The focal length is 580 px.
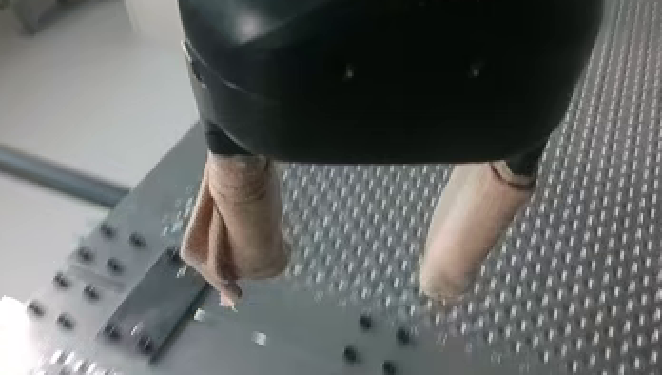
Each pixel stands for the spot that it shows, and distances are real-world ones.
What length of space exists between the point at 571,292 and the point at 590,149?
0.173 metres

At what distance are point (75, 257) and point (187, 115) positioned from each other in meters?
1.323

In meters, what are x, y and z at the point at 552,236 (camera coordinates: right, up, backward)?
(0.190, -0.043, -0.498)

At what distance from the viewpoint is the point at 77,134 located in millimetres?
1714

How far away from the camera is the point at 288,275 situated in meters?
0.477

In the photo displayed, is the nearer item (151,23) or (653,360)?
(653,360)

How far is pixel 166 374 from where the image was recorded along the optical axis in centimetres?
41.5

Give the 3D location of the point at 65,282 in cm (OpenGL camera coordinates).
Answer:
(-21.7, -7.8, -47.0)

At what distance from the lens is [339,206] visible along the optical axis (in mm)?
533

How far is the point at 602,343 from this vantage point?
42.7cm

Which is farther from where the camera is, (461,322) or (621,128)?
(621,128)

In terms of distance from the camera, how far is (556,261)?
0.481m

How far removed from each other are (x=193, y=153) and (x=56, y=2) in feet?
6.499

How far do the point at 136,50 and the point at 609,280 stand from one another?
1.872 m

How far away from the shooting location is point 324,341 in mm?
432

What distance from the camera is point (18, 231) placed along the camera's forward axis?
1462 mm

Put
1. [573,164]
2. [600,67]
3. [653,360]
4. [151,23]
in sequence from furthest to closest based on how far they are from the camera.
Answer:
1. [151,23]
2. [600,67]
3. [573,164]
4. [653,360]

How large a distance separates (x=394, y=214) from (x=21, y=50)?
1.954 meters

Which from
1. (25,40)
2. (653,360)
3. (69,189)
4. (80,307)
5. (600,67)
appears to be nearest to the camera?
(653,360)

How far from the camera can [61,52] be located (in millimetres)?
2019

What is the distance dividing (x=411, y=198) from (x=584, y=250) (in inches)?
6.03

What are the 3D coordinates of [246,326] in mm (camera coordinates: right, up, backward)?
(-66, -108, -442)

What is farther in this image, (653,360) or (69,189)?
(69,189)
